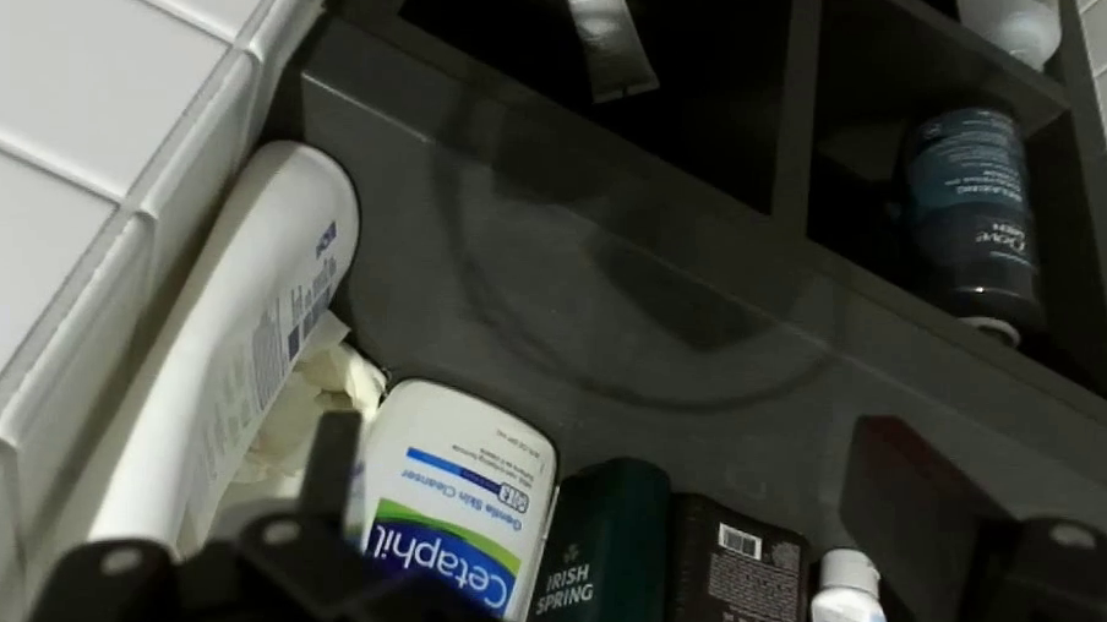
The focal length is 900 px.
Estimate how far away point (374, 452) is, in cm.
43.5
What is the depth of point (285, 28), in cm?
30.7
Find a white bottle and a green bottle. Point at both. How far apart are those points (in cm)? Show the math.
White bottle: at (846, 609), depth ~ 45.8 cm
Green bottle: at (606, 547), depth ~ 44.0 cm
Offset across the image ~ 13.1 cm
Depth offset = 45.8 - 44.0 = 1.8 cm
Distance = sqrt(offset across the image**2 + depth offset**2) = sqrt(13.1**2 + 1.8**2) = 13.2 cm
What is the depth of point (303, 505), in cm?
12.6
